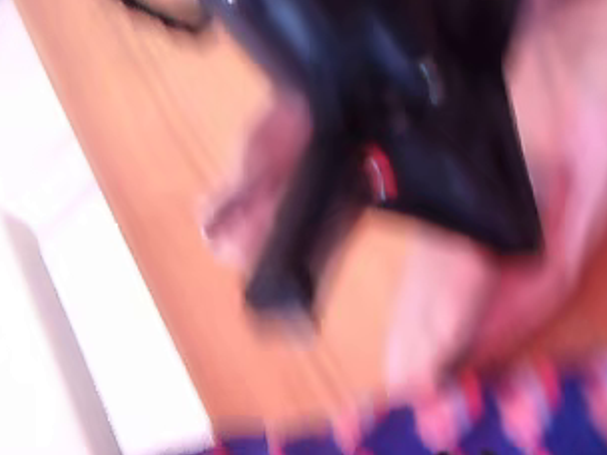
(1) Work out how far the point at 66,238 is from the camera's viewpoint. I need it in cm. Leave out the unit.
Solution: 42.8
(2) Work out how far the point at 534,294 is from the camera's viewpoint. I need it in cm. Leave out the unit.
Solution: 28.0
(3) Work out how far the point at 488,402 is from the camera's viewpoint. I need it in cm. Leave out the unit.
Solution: 25.2
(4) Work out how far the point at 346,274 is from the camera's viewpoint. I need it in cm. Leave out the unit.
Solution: 33.3
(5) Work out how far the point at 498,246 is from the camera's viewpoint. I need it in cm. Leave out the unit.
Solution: 27.3
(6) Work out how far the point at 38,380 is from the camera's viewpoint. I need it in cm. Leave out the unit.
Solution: 38.1
